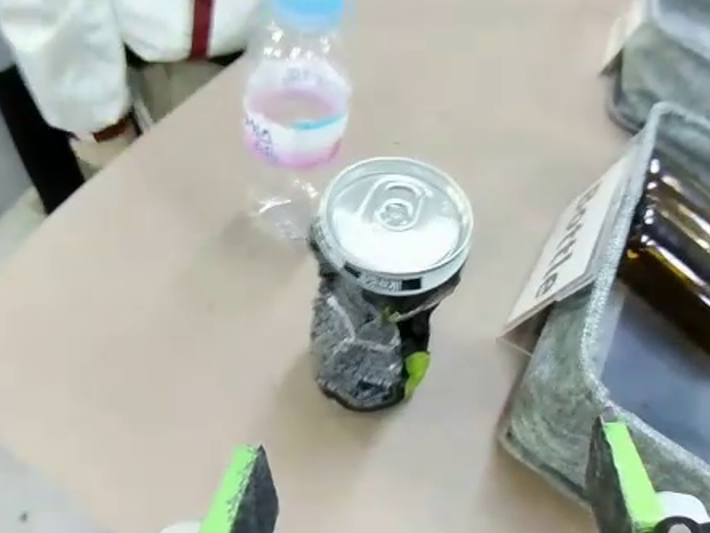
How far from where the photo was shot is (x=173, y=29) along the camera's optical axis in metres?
0.602

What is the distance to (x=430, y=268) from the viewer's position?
19.1 cm

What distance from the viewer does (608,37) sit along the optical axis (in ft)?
1.915

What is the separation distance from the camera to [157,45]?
2.011 ft

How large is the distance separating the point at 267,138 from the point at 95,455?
18.3 cm

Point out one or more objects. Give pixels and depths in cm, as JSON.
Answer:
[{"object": "Bottle basket", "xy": [563, 397], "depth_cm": 22.9}, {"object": "dark can", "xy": [392, 287], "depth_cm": 19.2}]

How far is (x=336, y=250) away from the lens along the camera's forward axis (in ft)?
0.642

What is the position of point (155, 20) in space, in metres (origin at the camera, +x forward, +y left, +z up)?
(0.588, 0.220, 0.280)

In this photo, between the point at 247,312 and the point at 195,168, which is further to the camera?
the point at 195,168

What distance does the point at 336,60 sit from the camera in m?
0.269

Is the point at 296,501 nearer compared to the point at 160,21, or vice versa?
the point at 296,501

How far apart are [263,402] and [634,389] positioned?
210 mm

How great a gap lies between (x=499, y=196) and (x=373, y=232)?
8.94 inches

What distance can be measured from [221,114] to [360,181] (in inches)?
10.30

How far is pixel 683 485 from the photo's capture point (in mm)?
204

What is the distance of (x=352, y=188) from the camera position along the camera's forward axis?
0.691 feet

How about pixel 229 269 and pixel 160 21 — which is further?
pixel 160 21

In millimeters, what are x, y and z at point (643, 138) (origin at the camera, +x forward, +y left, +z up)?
(330, -183, 82)
